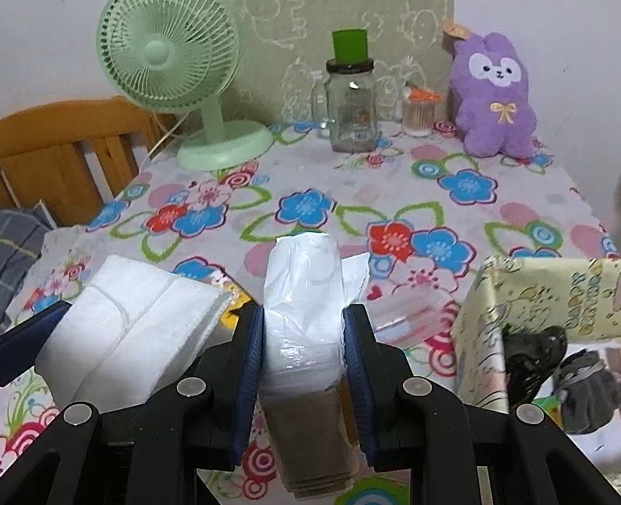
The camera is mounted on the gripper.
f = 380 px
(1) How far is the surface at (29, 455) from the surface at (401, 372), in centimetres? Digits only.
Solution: 8.7
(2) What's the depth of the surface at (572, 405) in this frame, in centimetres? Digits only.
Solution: 20.0
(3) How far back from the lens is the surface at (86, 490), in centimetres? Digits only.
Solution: 4.9
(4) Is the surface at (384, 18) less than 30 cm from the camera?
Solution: No.
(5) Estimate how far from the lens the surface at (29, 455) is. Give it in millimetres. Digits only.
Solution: 50
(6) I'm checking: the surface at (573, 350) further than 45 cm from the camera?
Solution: No.
